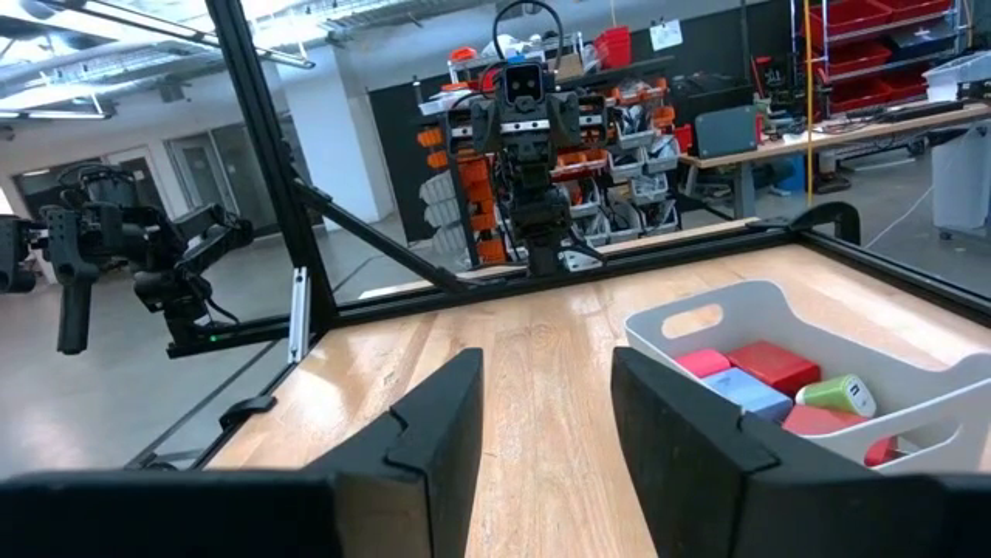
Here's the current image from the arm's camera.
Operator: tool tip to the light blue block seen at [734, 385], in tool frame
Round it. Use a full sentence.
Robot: To touch the light blue block seen at [734, 385], the robot must shift its gripper 17 cm right, 15 cm down and 23 cm forward.
